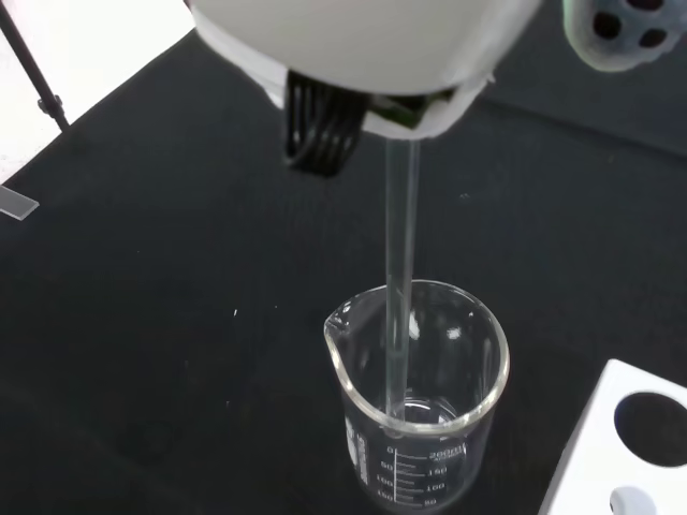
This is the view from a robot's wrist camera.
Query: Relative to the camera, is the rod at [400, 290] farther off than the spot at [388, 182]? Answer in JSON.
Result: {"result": false}
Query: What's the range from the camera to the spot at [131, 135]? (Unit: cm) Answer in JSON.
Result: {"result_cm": 50.0}
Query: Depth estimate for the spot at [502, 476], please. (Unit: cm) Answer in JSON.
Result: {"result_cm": 31.7}
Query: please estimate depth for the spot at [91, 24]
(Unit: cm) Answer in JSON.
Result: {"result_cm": 161.4}
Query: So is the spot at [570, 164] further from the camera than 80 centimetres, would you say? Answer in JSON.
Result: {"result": false}
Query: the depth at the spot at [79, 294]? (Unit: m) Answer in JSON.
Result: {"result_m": 0.405}
